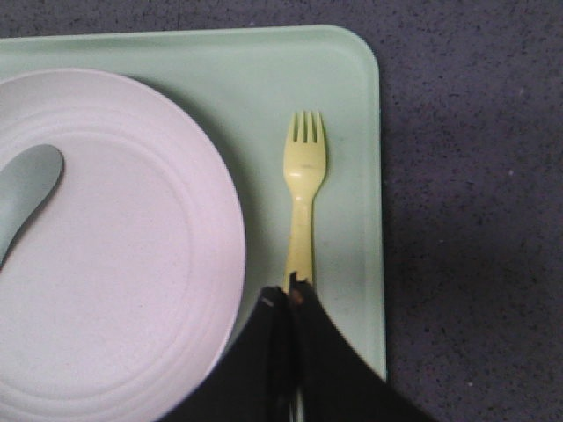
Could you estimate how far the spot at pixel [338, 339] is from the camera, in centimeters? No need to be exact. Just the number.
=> 9
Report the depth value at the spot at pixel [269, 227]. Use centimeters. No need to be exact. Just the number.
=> 26
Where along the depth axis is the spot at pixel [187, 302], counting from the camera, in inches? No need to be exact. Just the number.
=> 10
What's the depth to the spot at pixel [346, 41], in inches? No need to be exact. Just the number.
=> 11
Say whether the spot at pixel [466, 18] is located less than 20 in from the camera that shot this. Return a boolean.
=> True
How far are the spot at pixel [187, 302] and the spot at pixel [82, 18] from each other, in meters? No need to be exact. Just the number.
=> 0.20
